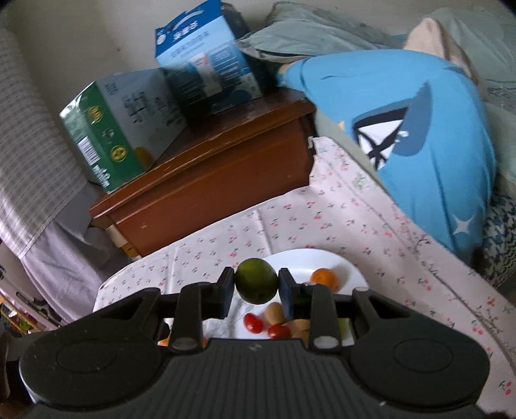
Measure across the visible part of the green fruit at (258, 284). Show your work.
Actual size ≈ 2.7 cm
Edge pixels: (243, 261), (269, 300)
Size in pixels = √((269 − 243)² + (300 − 261)²) = 47 px
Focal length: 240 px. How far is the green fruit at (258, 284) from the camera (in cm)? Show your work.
Distance from the camera = focal length × actual size / size in pixels = 240 × 2.7 / 47 = 13.8 cm
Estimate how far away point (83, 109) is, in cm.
31.4
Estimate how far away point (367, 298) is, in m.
0.08
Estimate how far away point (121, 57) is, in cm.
58.2
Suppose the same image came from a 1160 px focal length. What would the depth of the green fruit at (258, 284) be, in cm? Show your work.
Distance from the camera = focal length × actual size / size in pixels = 1160 × 2.7 / 47 = 66.6 cm
